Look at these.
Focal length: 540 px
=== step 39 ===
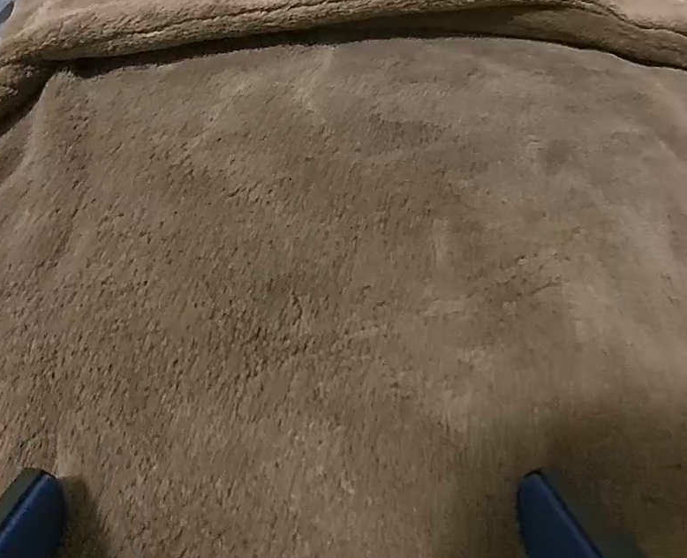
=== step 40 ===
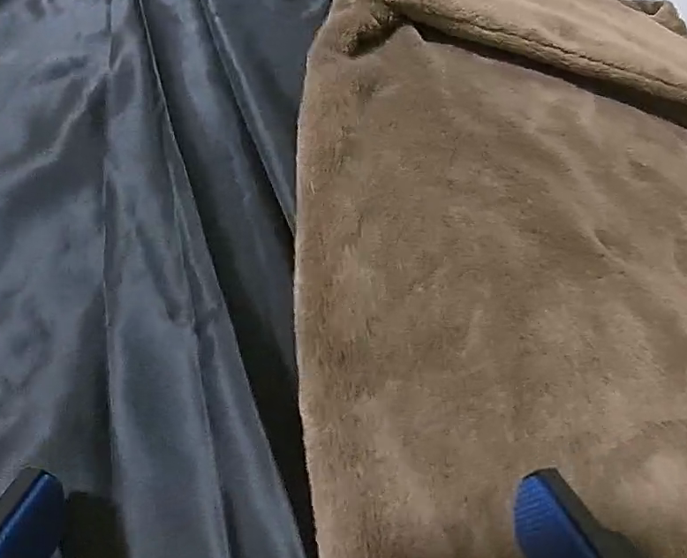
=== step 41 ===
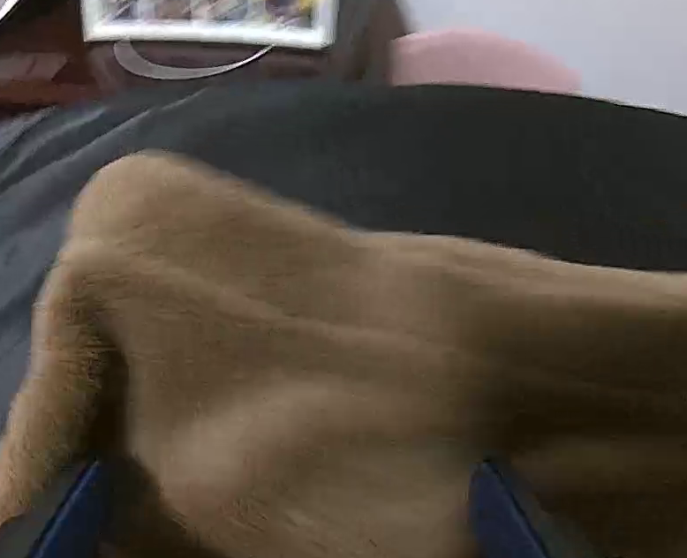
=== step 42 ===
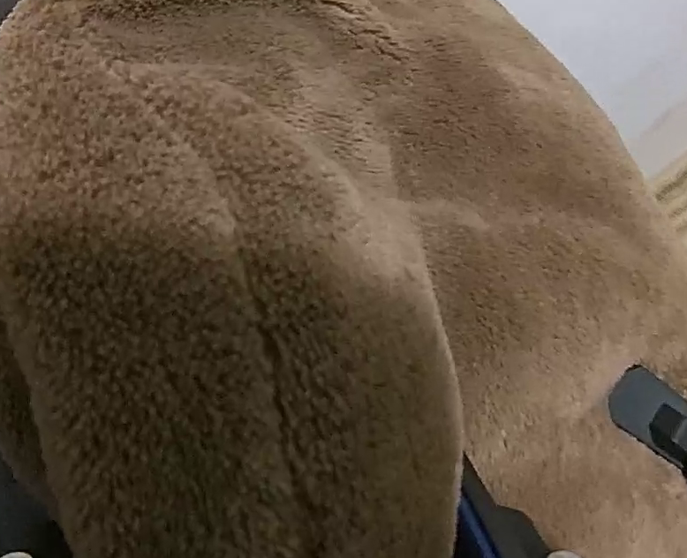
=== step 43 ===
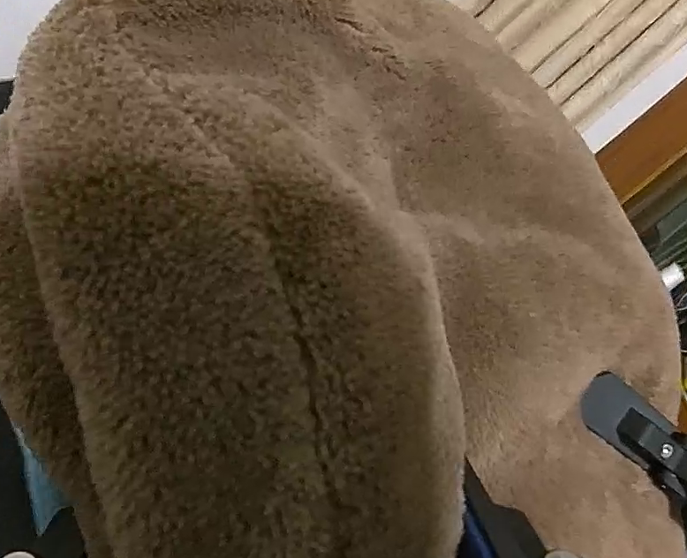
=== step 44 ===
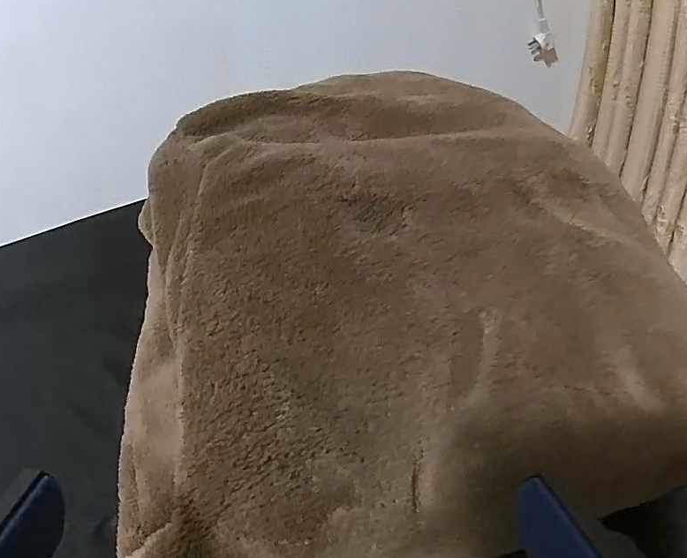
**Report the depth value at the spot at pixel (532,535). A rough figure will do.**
10 cm.

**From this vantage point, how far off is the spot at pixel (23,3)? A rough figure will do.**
74 cm.

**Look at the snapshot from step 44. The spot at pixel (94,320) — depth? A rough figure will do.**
36 cm.

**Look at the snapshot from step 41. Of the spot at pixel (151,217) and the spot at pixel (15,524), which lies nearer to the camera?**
The spot at pixel (15,524).

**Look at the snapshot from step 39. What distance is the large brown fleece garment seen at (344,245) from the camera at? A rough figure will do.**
15 cm.

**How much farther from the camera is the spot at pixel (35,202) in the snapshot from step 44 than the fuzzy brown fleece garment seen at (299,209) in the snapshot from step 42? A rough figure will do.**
86 cm.

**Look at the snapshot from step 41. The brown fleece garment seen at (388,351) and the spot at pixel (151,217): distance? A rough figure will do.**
6 cm.

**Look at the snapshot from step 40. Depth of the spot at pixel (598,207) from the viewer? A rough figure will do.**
21 cm.

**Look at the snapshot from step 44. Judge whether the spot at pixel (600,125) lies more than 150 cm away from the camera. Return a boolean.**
False

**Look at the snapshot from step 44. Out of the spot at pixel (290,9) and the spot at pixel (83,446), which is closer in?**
The spot at pixel (83,446).

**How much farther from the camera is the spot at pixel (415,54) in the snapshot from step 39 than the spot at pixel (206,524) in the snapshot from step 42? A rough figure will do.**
15 cm.

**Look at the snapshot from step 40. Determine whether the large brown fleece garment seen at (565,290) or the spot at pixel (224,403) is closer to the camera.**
The spot at pixel (224,403).

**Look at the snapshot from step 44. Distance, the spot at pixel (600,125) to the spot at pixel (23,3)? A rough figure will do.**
123 cm.

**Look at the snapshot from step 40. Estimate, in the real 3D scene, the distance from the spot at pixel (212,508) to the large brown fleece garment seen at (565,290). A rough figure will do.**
13 cm.

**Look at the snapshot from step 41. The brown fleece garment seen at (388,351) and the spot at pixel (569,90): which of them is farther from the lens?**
The spot at pixel (569,90).

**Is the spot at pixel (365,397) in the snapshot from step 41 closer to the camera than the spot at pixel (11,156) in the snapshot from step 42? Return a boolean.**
False

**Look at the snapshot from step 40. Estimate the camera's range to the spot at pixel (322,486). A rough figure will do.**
12 cm.

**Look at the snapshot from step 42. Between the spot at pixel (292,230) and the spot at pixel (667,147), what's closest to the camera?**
The spot at pixel (292,230).

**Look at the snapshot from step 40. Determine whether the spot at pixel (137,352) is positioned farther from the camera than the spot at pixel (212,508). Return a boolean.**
True

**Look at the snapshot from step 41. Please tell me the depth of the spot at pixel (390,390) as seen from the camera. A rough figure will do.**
12 cm.

